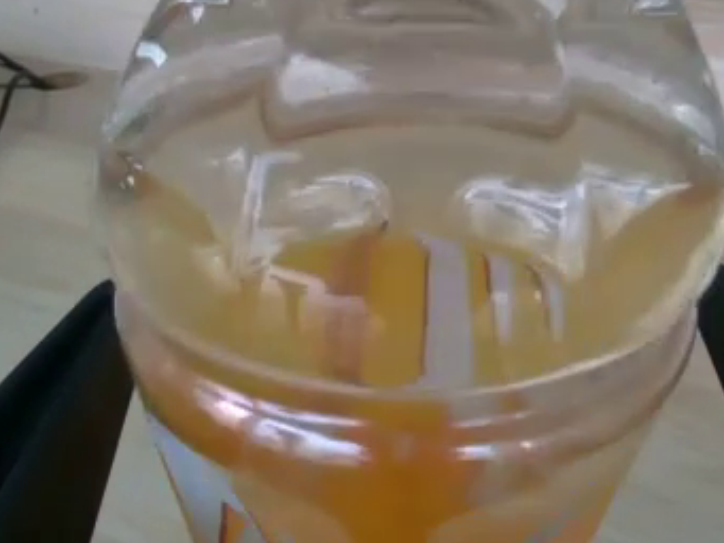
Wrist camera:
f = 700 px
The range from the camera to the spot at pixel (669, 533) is 22.5 centimeters.
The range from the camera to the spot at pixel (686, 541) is 22.2 centimeters.
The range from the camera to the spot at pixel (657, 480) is 24.4 centimeters.
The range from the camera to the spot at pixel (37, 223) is 40.9 centimeters.
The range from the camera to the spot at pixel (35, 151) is 49.6 centimeters.
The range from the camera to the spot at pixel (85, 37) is 63.4 centimeters.
